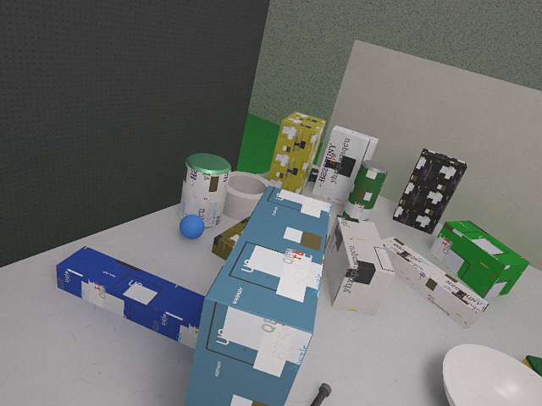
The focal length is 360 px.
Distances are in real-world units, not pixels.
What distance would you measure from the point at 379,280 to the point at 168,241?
320 millimetres

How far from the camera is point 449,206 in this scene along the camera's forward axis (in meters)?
0.956

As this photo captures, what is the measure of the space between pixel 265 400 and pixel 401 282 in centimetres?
43.9

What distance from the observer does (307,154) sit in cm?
70.9

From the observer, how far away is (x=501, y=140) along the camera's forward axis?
33.43 inches

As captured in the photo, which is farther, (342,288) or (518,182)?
(518,182)

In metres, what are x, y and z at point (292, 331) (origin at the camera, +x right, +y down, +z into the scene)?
(0.012, 0.072, 0.203)

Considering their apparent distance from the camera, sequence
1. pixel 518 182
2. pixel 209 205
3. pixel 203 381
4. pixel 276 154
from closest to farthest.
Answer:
pixel 203 381
pixel 209 205
pixel 276 154
pixel 518 182

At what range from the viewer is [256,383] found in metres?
0.228

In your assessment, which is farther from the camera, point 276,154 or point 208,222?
point 276,154

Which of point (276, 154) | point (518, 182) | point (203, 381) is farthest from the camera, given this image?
point (518, 182)

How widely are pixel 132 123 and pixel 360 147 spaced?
1.606 ft

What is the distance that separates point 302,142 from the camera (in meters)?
0.702

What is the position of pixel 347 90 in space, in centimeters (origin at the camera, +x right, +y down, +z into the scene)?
(21.7, -32.1, 102.6)

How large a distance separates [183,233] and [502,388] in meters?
0.474

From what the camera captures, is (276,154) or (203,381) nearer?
(203,381)

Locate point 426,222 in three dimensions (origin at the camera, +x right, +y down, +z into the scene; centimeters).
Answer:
(33.7, 4.3, 78.6)

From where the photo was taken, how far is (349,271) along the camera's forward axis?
0.487 m

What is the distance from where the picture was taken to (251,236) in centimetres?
26.8

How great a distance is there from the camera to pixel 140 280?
1.415 feet

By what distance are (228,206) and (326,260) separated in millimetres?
201

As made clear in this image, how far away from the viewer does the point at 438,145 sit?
3.054 feet

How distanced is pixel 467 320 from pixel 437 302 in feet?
0.155
